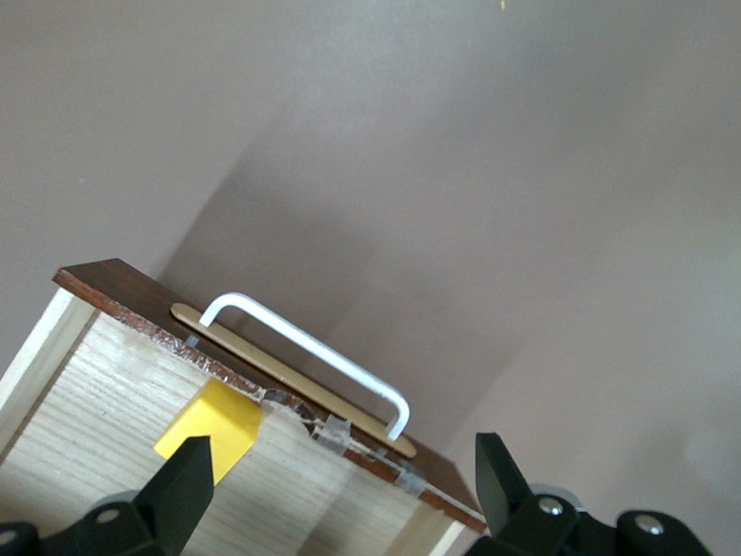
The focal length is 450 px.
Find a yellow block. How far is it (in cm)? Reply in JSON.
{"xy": [220, 414], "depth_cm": 29.9}
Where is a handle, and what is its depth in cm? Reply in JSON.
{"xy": [258, 312], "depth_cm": 30.9}
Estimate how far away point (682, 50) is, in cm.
44.0
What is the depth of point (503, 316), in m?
0.479
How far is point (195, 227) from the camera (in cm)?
43.3
